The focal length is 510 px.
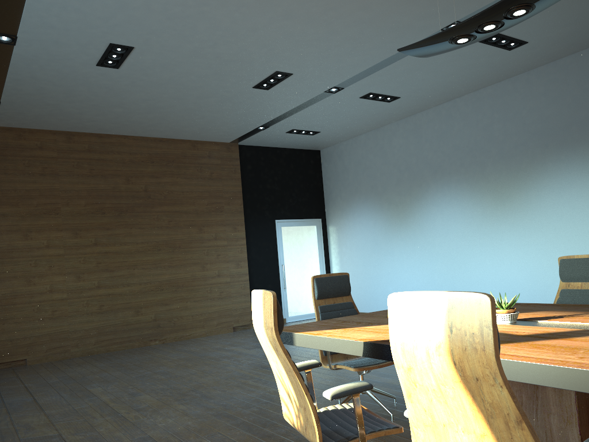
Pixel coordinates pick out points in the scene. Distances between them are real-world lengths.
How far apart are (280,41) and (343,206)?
5555 mm

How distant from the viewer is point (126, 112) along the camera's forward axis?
25.3 feet

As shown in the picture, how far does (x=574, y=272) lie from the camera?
3.93m

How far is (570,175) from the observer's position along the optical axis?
22.7 ft

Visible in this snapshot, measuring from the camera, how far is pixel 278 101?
7.79m

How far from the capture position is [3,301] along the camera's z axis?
7.75 metres

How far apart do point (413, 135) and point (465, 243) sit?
220 centimetres

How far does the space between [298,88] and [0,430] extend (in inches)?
214

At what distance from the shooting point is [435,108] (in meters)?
8.75

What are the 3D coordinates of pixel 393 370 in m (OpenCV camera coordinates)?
(1.06, 1.35, 5.49)

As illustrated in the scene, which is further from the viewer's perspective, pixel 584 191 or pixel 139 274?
pixel 139 274

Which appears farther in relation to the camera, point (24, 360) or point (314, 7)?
point (24, 360)

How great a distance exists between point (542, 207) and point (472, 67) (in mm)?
2214

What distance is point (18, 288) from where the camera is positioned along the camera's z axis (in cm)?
786

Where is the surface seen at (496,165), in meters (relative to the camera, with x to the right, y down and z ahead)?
(3.10, -1.22, 7.84)

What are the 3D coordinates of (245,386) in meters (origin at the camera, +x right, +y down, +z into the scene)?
(-0.51, 1.48, 5.31)

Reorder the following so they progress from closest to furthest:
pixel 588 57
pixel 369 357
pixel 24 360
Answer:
pixel 369 357
pixel 588 57
pixel 24 360

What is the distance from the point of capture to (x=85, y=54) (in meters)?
5.61

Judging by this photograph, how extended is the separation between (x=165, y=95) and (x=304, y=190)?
4.61 m

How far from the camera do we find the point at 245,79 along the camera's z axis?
675 cm

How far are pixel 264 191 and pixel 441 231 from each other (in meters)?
3.75

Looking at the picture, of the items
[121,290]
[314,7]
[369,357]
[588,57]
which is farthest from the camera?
[121,290]

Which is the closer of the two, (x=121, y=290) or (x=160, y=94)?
(x=160, y=94)
